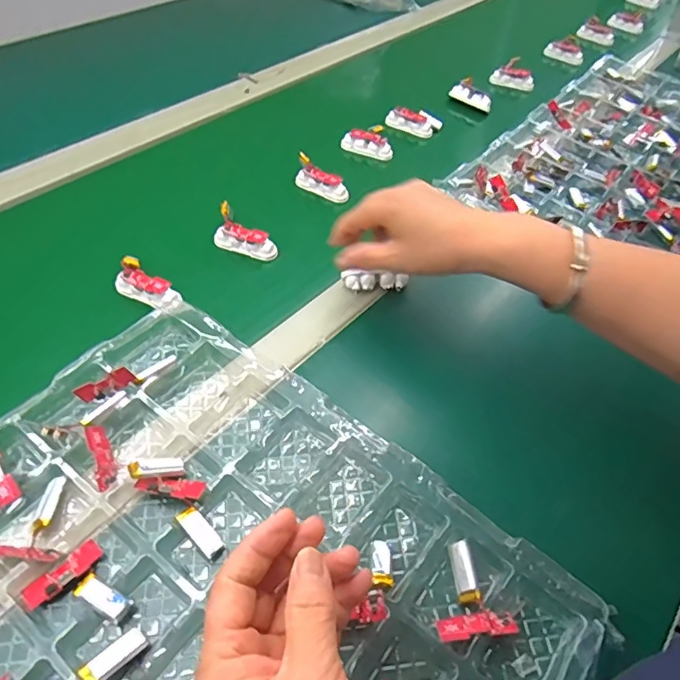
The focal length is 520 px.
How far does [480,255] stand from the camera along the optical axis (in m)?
0.359

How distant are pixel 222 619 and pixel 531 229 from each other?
29.0cm

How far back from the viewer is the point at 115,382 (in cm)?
36.7

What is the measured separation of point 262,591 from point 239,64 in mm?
871

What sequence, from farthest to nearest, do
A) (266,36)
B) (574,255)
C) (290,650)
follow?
1. (266,36)
2. (574,255)
3. (290,650)

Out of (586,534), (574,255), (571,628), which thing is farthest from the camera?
(586,534)

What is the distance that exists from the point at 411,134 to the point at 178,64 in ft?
1.488

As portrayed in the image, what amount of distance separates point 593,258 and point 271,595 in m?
0.279

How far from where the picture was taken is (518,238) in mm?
344

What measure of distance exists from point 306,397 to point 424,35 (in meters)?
0.796

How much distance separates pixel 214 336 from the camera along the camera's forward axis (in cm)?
40.2

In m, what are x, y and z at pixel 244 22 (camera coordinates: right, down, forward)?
(-0.156, -0.517, 0.845)

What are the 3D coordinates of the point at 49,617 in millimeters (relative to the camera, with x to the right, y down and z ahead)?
(-164, 156, 293)

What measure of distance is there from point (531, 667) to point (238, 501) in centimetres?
19.9

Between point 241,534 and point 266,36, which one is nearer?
point 241,534

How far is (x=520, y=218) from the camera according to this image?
0.355m

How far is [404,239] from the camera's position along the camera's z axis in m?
0.381

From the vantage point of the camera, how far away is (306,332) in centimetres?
49.8

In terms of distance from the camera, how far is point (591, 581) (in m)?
0.434

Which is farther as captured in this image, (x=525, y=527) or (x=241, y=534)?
(x=525, y=527)

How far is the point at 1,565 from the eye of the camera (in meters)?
0.304

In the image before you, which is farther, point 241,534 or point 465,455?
point 465,455

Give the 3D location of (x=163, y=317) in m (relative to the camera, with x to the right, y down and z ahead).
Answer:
(-0.141, -0.018, 0.414)
